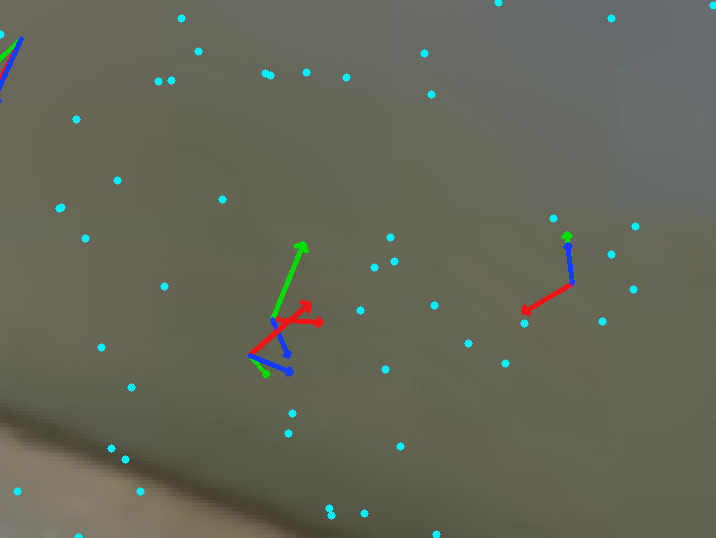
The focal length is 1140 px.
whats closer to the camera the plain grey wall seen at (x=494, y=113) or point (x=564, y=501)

the plain grey wall seen at (x=494, y=113)

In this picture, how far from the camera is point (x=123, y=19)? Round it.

26 cm

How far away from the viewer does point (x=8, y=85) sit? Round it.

30 cm

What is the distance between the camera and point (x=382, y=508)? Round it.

35 cm

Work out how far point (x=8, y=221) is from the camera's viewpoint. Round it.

34 cm

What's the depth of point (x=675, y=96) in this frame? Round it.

21 cm

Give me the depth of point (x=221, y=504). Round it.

36 cm

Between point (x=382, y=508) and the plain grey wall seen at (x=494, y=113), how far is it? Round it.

16 cm

